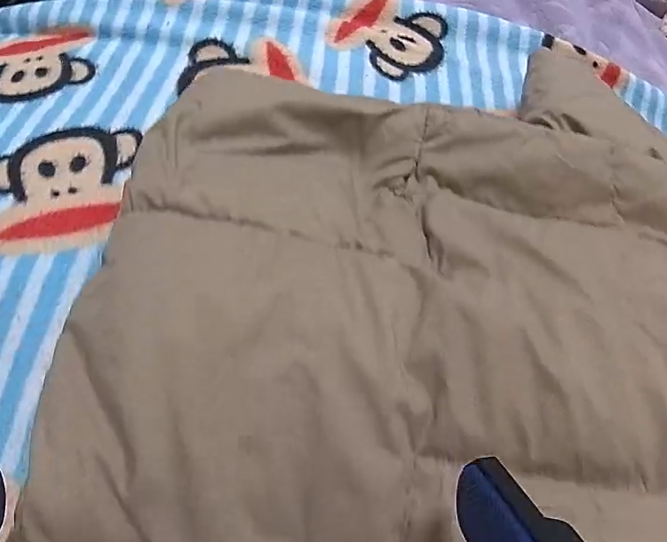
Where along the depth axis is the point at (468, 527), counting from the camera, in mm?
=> Roughly 107 mm
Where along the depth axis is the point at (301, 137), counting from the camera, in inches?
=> Roughly 8.0 in
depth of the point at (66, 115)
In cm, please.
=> Roughly 24.6 cm
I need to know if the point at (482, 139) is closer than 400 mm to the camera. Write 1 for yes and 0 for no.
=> 1
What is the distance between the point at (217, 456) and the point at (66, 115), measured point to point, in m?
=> Roughly 0.199 m
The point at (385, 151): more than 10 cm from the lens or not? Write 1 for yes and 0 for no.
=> 1
